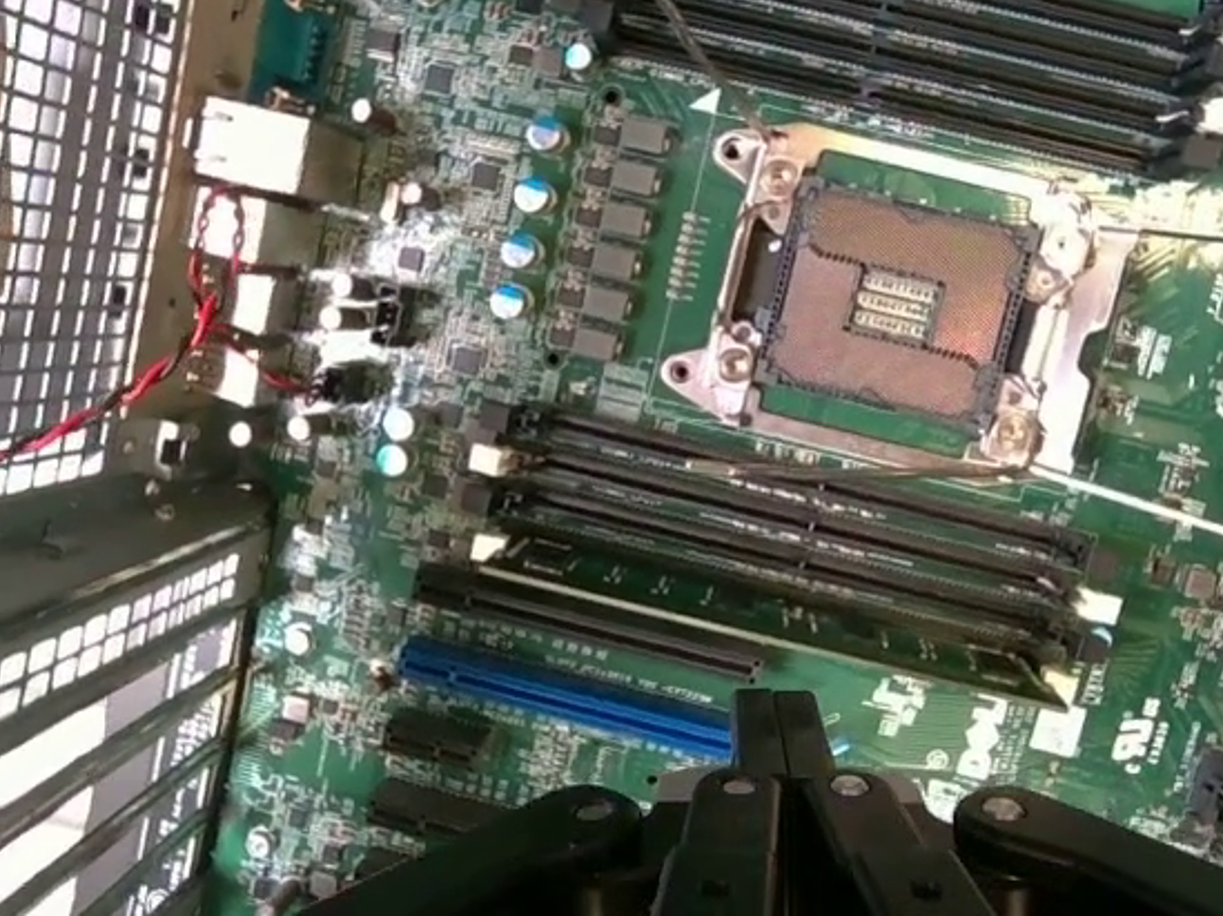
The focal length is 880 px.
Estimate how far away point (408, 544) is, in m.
0.228
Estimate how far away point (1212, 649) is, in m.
0.219
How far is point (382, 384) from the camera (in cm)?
22.5
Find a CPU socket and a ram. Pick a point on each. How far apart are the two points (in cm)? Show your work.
CPU socket: pixel (901, 301), depth ≈ 21.6 cm
Ram: pixel (776, 618), depth ≈ 20.5 cm
Offset in the image plane ≈ 8.1 cm
Depth offset = 21.6 - 20.5 = 1.1 cm
Straight-line distance = √(offset in the image plane² + depth offset²) = √(8.1² + 1.1²) = 8.2 cm
